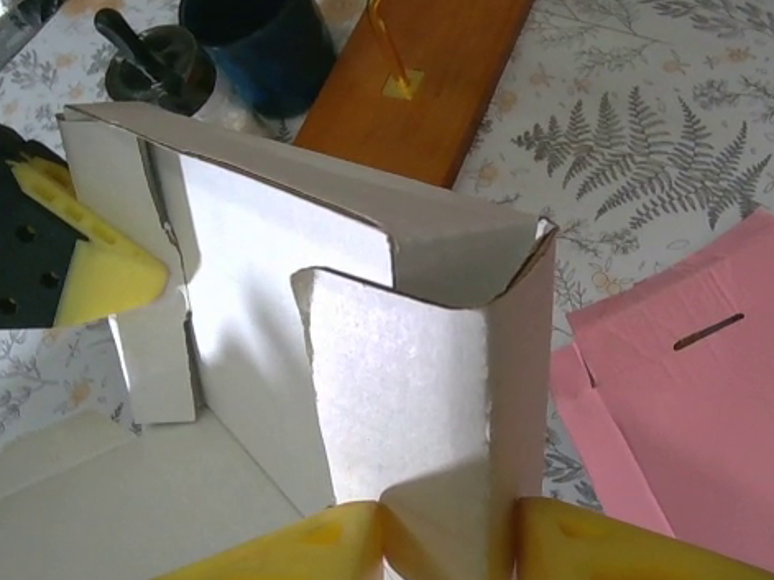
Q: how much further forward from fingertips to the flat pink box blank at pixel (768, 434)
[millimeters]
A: 178
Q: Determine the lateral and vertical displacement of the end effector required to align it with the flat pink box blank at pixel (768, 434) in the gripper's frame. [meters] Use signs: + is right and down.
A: +0.158, +0.124
